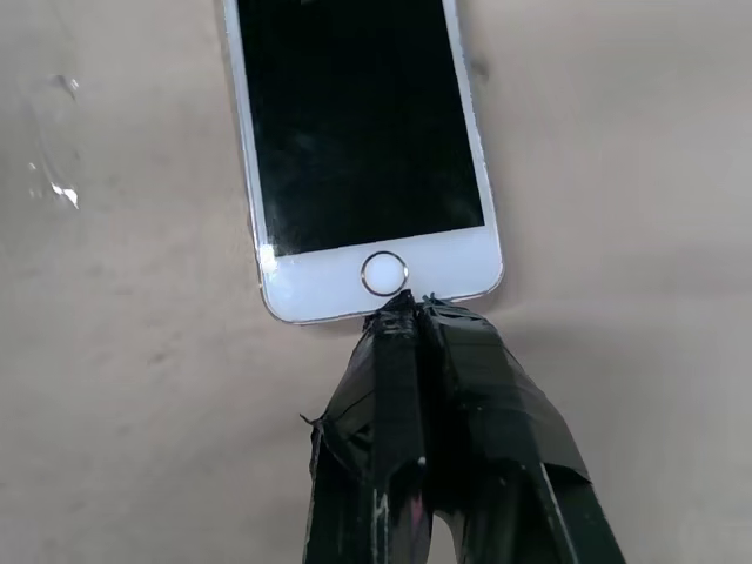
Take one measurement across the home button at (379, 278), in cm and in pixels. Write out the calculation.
Actual span: about 1.1 cm
Edges: (368, 290), (399, 259)
Apparent span = sqrt((399 - 368)^2 + (290 - 259)^2) = 44 px
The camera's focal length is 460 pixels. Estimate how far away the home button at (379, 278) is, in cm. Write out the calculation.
Depth = focal length * actual span / apparent span = 460 * 1.1 / 44 = 11.5 cm
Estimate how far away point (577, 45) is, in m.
0.131
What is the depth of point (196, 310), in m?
0.120
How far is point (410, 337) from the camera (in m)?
0.078
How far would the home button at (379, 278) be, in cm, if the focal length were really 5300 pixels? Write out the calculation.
Depth = focal length * actual span / apparent span = 5300 * 1.1 / 44 = 132.5 cm
